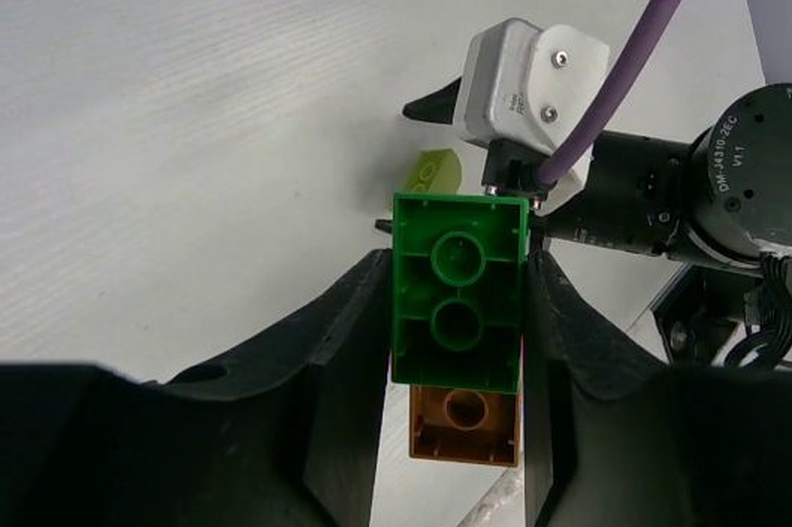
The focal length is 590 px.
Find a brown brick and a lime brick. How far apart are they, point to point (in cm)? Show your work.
Brown brick: at (466, 429), depth ≈ 15.2 cm
Lime brick: at (434, 172), depth ≈ 36.2 cm
Difference across the image ≈ 8.0 cm
Depth difference = 36.2 - 15.2 = 21.0 cm
Distance = √(difference across the image² + depth difference²) = √(8.0² + 21.0²) = 22.5 cm
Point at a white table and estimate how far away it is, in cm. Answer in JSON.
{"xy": [224, 55], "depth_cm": 30.3}
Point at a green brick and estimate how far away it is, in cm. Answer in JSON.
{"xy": [456, 309], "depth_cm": 14.2}
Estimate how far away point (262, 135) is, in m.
0.32
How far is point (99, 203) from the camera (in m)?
0.27
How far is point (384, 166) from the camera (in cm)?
36.6
